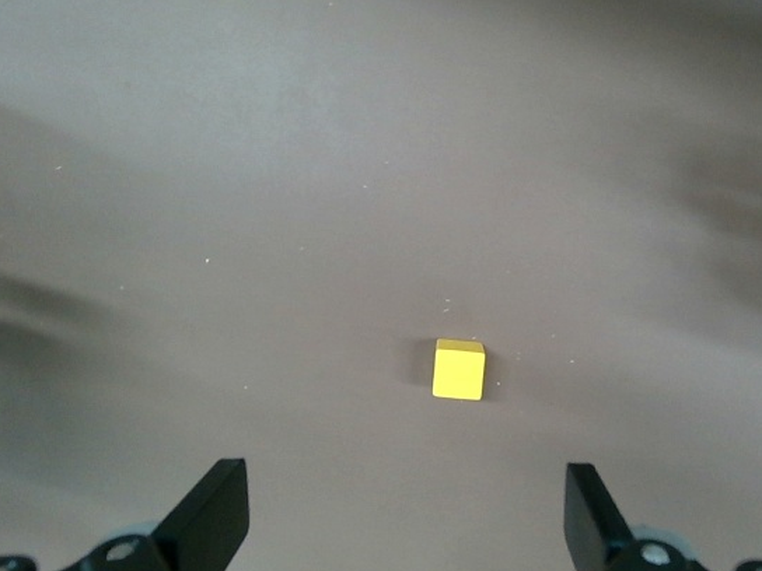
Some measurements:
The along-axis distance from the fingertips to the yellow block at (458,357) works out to 37.2 cm.
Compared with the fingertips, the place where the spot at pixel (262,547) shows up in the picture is lower.
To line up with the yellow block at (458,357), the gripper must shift right.
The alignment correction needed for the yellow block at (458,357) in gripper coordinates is 2.6 cm right and 6.2 cm down.
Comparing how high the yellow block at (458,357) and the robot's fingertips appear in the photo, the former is higher.
